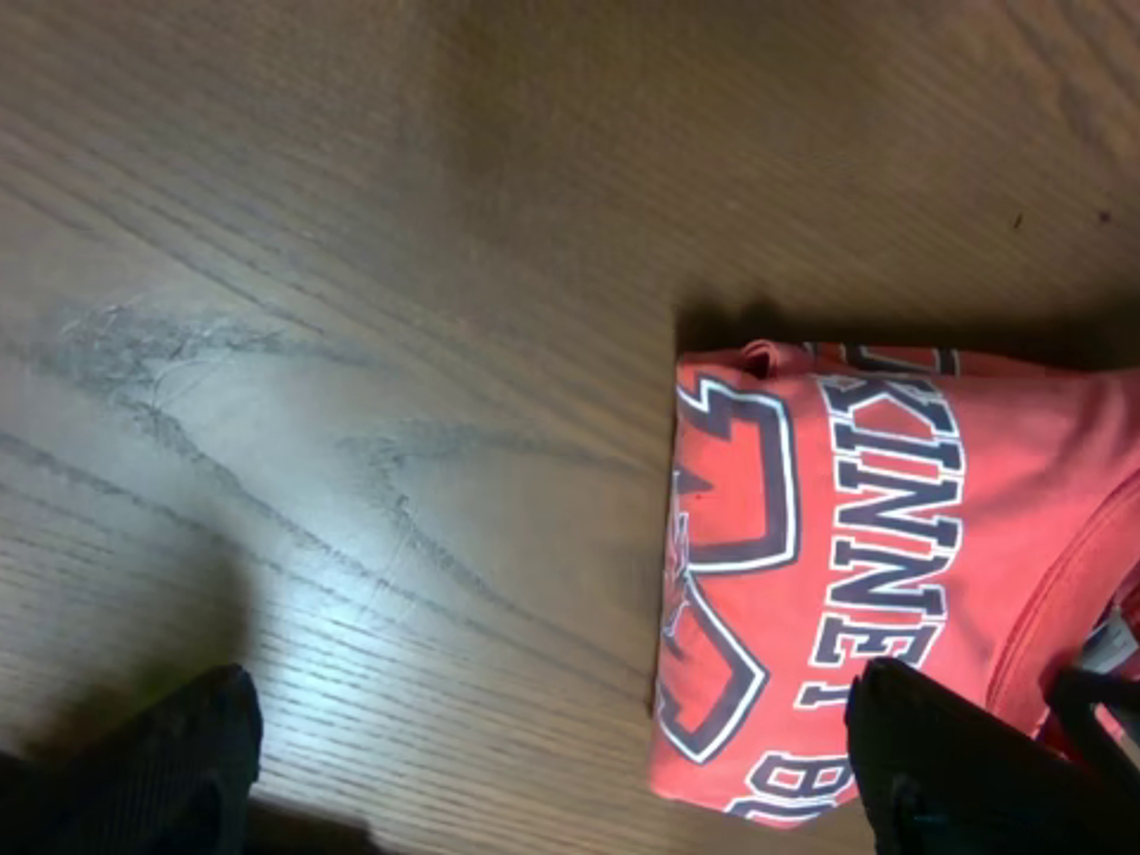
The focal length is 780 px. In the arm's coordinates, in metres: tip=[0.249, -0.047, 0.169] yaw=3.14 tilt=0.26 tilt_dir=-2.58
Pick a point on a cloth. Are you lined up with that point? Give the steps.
Cloth: at (939, 499)
Where the gripper would land: (439, 364)
Offset right in the image ~ 0.152 m
Offset up in the image ~ -0.035 m
Image right, in the arm's axes = (cos(yaw), sin(yaw)) = (cos(3.14), sin(3.14)) = (-1.000, 0.002)
Image up, in the arm's axes = (-sin(yaw), cos(yaw)) = (-0.002, -1.000)
Move = offset right * image right + offset up * image up = 0.152 * (-1.000, 0.002) + (-0.035) * (-0.002, -1.000) = (-0.152, 0.035) m
New position = tip + move = (0.249, -0.047) + (-0.152, 0.035) = (0.097, -0.012) m
Distance to move = sqrt((-0.152)**2 + 0.035**2) = 0.156 m
Lined up (within 0.02 m)? 0.156 >= 0.02, so no
